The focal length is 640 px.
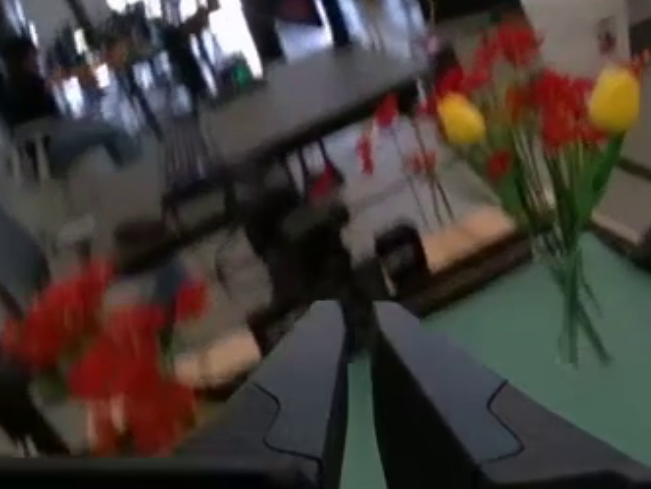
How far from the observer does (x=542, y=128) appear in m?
0.581

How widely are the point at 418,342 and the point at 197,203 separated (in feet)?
4.016

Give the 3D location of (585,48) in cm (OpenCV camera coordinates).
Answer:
(117.2, -89.1, 288.9)

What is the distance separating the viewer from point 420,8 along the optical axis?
473.6 cm

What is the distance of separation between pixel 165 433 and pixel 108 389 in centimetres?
5.7

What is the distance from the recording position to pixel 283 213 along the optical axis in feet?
2.033

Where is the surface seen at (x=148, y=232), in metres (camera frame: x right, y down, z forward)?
(-0.348, -0.024, 1.228)

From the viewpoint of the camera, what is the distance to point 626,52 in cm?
296.0

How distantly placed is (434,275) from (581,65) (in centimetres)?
245.4

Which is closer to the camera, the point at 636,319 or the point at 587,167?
the point at 587,167

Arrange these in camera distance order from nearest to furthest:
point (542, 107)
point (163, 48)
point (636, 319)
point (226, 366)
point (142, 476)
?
point (142, 476), point (542, 107), point (636, 319), point (226, 366), point (163, 48)

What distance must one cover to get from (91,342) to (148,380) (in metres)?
0.068

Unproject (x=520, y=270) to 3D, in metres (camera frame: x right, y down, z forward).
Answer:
(0.250, 0.032, 0.834)

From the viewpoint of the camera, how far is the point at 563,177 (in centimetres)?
57.5

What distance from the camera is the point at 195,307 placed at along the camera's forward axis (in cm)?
55.5

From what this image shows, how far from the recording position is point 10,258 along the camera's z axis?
1629 millimetres

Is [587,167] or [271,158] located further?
[271,158]

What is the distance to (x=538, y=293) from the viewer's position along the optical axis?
0.784 metres

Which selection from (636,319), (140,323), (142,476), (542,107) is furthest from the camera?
(636,319)

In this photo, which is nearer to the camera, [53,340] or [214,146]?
[53,340]

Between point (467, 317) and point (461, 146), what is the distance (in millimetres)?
263

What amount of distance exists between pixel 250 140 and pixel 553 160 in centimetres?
77.5

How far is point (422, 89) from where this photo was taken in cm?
121.0
